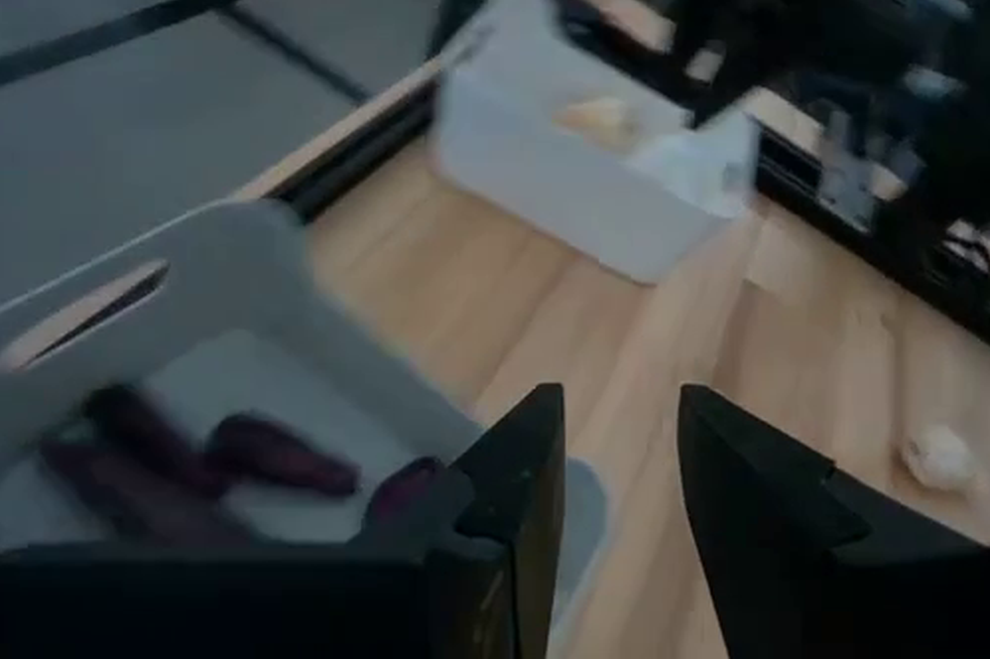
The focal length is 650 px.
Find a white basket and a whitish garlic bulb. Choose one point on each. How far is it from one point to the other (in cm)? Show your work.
White basket: pixel (635, 205), depth ≈ 38.1 cm
Whitish garlic bulb: pixel (939, 461), depth ≈ 41.4 cm
Difference across the image ≈ 25.7 cm
Depth difference = 41.4 - 38.1 = 3.3 cm
Distance = √(difference across the image² + depth difference²) = √(25.7² + 3.3²) = 25.9 cm
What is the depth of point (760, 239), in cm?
51.9
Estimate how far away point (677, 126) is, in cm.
47.3
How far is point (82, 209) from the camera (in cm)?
118.4
